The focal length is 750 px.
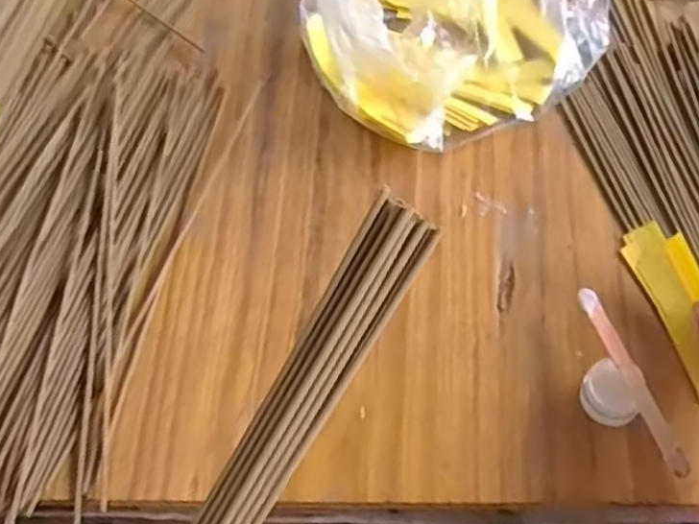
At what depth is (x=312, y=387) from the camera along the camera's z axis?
10.18 inches

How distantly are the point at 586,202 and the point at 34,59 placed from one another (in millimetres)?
441

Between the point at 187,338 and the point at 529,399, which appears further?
the point at 187,338

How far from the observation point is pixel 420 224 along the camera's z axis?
0.255 metres

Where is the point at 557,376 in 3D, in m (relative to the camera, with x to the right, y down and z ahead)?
(0.130, 0.071, 0.453)

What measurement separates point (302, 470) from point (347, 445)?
0.029 m

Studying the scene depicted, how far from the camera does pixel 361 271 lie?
10.09 inches

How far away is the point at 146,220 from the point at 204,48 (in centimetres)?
16.7

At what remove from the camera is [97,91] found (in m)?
0.600

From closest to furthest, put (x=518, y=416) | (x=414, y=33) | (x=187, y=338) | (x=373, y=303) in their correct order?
(x=373, y=303) < (x=518, y=416) < (x=187, y=338) < (x=414, y=33)

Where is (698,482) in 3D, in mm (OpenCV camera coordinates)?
(202, 128, 412)

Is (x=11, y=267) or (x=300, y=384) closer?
(x=300, y=384)

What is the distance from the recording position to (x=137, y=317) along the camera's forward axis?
506 mm

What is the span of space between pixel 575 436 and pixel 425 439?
90mm

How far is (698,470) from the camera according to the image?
414 mm

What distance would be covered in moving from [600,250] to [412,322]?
0.138m

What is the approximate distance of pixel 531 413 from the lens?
1.460ft

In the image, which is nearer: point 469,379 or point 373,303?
point 373,303

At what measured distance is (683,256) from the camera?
453 mm

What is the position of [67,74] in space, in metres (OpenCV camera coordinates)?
(-0.214, -0.145, 0.616)

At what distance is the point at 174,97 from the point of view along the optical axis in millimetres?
591

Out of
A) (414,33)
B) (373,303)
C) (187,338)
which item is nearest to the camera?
(373,303)
